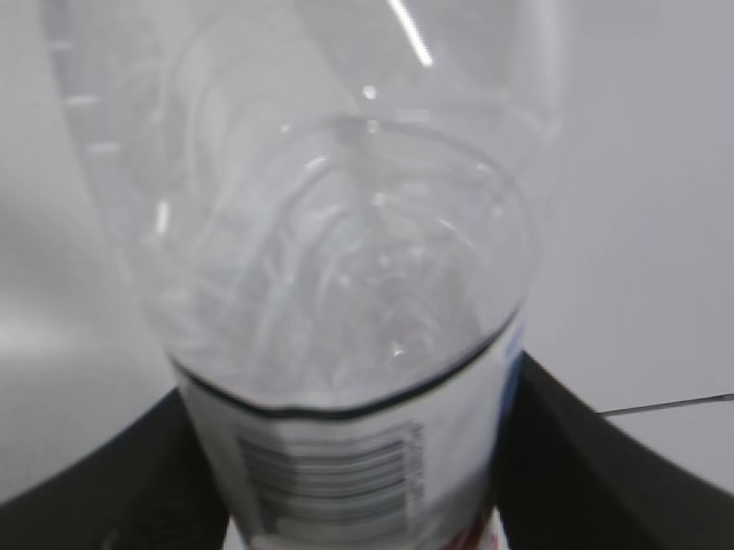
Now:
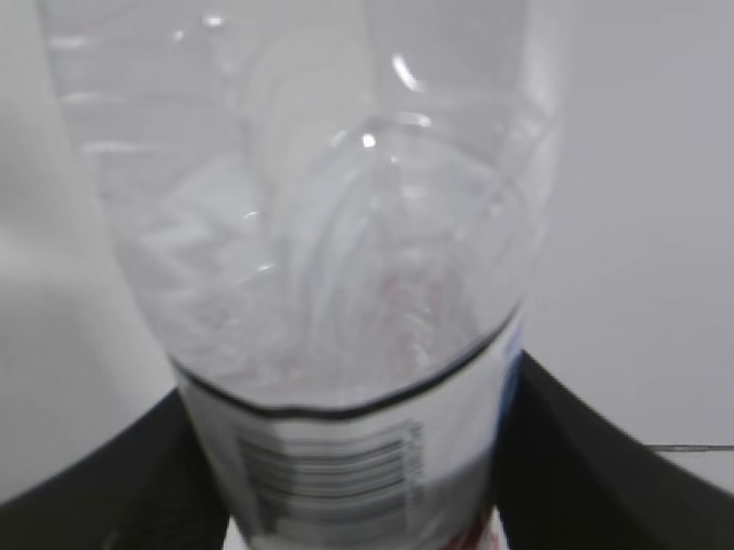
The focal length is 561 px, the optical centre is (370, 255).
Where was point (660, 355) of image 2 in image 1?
out of view
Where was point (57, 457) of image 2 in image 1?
hidden
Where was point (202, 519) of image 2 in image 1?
on the gripper
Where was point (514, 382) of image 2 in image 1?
on the gripper
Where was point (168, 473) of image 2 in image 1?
on the gripper
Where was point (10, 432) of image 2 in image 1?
hidden
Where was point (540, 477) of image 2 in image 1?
on the gripper
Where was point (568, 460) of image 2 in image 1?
on the gripper
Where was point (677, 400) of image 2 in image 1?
out of view
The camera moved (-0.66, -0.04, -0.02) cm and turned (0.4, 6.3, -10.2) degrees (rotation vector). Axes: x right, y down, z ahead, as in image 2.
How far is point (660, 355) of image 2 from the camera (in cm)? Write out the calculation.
Same point in image 1: out of view, so can't triangulate
Estimated depth ≈ 26.0 cm
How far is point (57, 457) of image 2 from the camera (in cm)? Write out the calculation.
Same point in image 1: hidden, so can't triangulate
Estimated depth ≈ 21.1 cm
